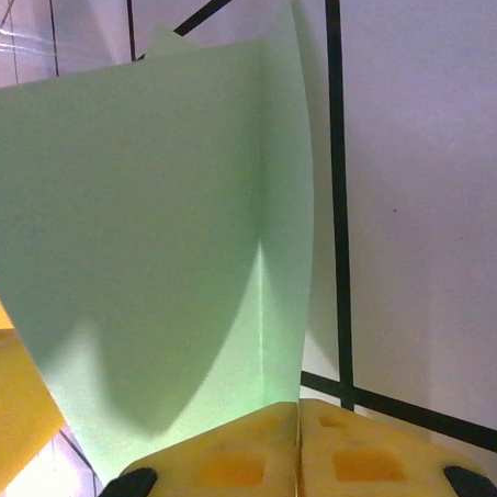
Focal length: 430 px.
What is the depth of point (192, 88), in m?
0.088
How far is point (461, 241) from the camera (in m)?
0.074
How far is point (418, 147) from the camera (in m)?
0.078
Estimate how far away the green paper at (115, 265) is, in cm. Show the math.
Real size ≈ 6.2 cm
Endpoints: (0, 297), (312, 212)
Apparent size = sqrt((312 - 0)^2 + (297 - 212)^2) = 323 px
Distance = focal length * real size / apparent size = 430 * 6.2 / 323 = 8.3 cm
